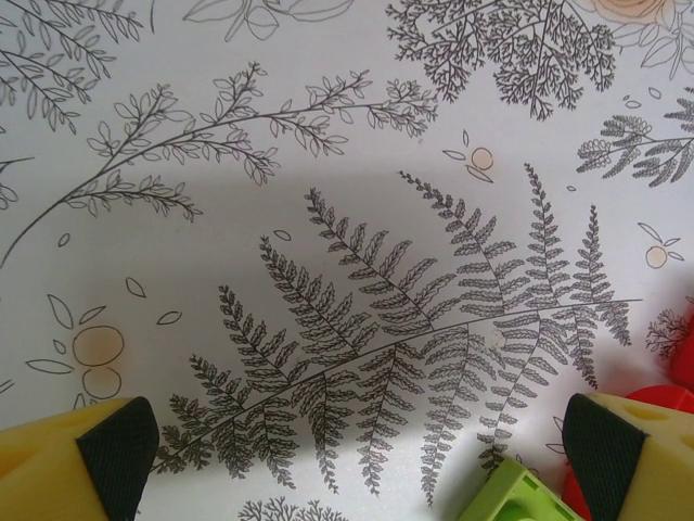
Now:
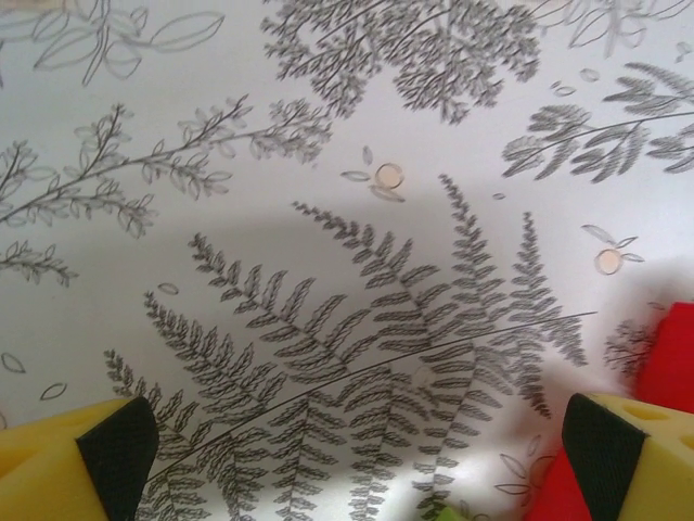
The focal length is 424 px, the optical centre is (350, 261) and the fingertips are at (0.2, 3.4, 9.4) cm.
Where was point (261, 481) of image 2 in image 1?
[347, 420]
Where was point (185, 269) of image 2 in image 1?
[300, 219]
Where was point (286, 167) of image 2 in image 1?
[396, 139]
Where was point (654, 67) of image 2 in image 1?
out of view
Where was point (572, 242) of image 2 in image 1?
[627, 236]
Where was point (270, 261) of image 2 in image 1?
[374, 220]
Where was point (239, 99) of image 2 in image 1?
[360, 73]
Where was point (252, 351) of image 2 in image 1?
[350, 300]
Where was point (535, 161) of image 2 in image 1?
[603, 161]
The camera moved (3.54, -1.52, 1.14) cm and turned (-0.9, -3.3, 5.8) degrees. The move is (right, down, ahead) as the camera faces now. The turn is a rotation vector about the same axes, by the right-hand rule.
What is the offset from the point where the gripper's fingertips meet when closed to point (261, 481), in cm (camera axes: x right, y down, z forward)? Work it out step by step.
Match in image 1: (347, 420)
Lens distortion: small
With the camera's turn undone = (347, 420) rotated by (0.9, 3.3, -5.8) degrees = (387, 411)
Shift in x = 387 - 261 = 126 px
Pixels from centre = 387 - 350 = 37 px
Depth = (focal length * move right - pixels from centre * move ahead) / shift = (424 * 3.54 - 37 * 1.14) / 126 = (1500.96 - 42.18) / 126 = 1458.78 / 126 = 11.6 cm
Right of the camera = (x - centre x) * depth / focal length = (261 - 350) * 11.6 / 424 = -2.4 cm
Down from the camera = (y - centre y) * depth / focal length = (481 - 261) * 11.6 / 424 = 6.0 cm
From the fingertips = (right, down, depth) - fingertips = (-2.4, 6.0, 11.6) - (0.2, 3.4, 9.4) = (-2.6, 2.6, 2.2) cm
Between the fingers? no
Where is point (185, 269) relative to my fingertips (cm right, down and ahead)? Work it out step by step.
Match in image 1: (300, 219)
Lens distortion: small
With the camera's turn undone = (300, 219) rotated by (0.9, 3.3, -5.8) degrees = (320, 217)
Shift in x = 320 - 185 = 135 px
Pixels from centre = 320 - 350 = -30 px
Depth = (focal length * move right - pixels from centre * move ahead) / shift = (424 * 3.54 - (-30) * 1.14) / 135 = (1500.96 - (-34.2)) / 135 = 1535.16 / 135 = 11.4 cm
Right of the camera = (x - centre x) * depth / focal length = (185 - 350) * 11.4 / 424 = -4.4 cm
Down from the camera = (y - centre y) * depth / focal length = (269 - 261) * 11.4 / 424 = 0.2 cm
From the fingertips = (right, down, depth) - fingertips = (-4.4, 0.2, 11.4) - (0.2, 3.4, 9.4) = (-4.6, -3.2, 2.0) cm
Between the fingers? no
